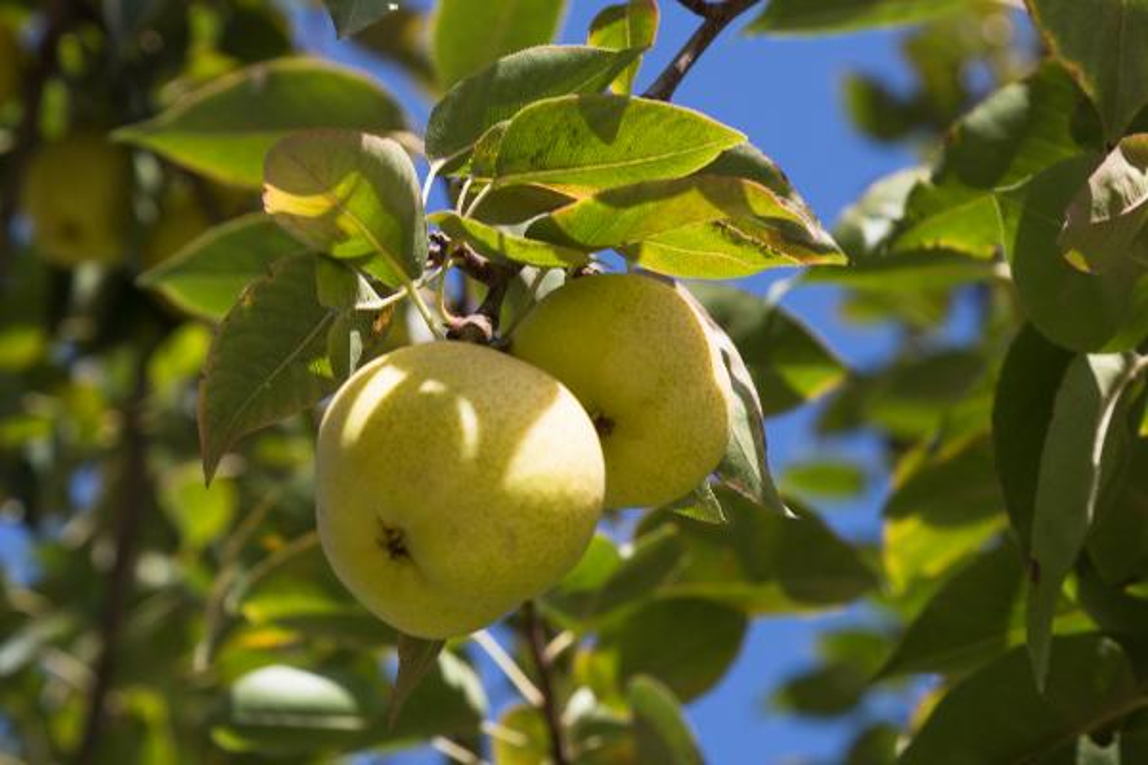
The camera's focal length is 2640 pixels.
<question>How far does the leaf at column 1070, row 484 sit from the green pear at column 454, row 484 in centimetres? Round it. Just the number.</question>
<answer>17</answer>
<question>How far from pixel column 1135, row 157 is pixel column 322, row 186 in centimetres? Round it. Just the number.</question>
<answer>20</answer>
<question>Tell me the distance from the viewpoint to pixel column 1135, row 157. Use centimetres. Round it. Just the number.</question>
<answer>65</answer>
<question>If I'm looking through this camera, how far away is the leaf at column 1070, row 484 in centimetres? Round it. Just the number.</question>
<answer>66</answer>
<question>camera to the green pear at column 454, row 484 distance pls
Use centimetres. Round it. Just the number.</question>
<answer>58</answer>
<question>I need to know which of pixel column 592, row 350 and pixel column 1114, row 614 is farther from the camera.</question>
<answer>pixel column 1114, row 614</answer>
<question>How far off is pixel column 322, row 186 from whoever took this picture in centimetres? Round it. Just the number.</question>
<answer>61</answer>
